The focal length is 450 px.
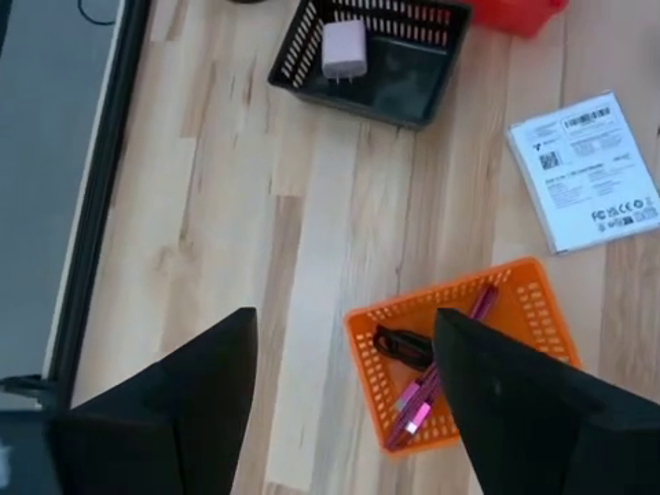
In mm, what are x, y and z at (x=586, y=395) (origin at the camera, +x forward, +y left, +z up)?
(65, -37, -21)

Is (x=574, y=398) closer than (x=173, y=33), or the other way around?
(x=574, y=398)

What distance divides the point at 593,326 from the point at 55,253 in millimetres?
1694

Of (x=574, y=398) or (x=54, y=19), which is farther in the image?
(x=54, y=19)

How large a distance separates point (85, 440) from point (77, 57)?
81.01 inches

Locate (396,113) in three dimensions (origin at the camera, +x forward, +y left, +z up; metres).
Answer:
(0.392, -0.058, 0.117)

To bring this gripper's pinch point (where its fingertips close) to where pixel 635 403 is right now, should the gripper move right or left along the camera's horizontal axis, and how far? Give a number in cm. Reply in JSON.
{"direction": "right", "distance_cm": 3.8}

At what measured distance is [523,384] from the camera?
71 mm

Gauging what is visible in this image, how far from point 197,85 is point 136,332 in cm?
27.7

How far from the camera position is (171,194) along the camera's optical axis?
47.5cm

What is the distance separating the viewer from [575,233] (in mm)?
372

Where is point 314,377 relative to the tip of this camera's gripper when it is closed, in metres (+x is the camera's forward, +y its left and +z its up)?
(0.302, 0.020, -0.100)

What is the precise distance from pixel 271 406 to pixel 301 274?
128mm

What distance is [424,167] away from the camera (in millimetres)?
423

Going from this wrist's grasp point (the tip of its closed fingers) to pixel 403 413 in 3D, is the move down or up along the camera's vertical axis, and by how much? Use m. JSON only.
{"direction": "down", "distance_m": 0.105}

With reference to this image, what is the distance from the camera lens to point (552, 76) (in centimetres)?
41.2

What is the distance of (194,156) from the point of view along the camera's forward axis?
0.477m

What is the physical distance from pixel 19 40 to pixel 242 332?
2274mm

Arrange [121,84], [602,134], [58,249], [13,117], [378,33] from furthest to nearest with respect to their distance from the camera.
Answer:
[13,117] → [58,249] → [121,84] → [378,33] → [602,134]

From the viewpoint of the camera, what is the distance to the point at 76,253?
18.49 inches

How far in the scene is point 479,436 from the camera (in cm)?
8.5

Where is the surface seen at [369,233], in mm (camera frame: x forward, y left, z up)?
(423, -36, 14)

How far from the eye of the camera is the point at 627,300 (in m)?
0.370

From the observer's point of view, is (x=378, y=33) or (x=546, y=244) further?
(x=378, y=33)

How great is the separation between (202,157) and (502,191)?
30.3 cm

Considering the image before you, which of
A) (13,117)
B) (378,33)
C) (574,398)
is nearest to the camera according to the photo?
(574,398)

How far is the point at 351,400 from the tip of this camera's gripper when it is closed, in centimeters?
31.5
